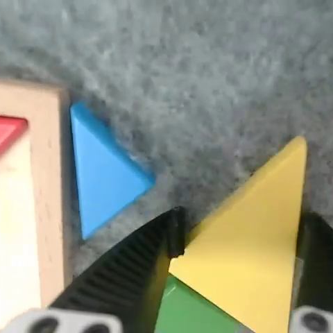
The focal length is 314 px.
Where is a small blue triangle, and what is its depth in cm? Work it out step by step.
Location: (104, 170)
Edge pixels: (76, 172), (139, 165)
Span in the image = √((139 − 76)² + (172 − 165)²) = 63 px
True span ≈ 2.0 cm
Depth = focal length × true span / span in the image = 314 × 2.0 / 63 = 10.0 cm
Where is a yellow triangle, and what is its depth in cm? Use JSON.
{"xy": [252, 257], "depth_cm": 11.7}
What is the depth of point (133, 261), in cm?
9.3
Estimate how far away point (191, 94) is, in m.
0.099
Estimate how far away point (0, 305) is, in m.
0.132
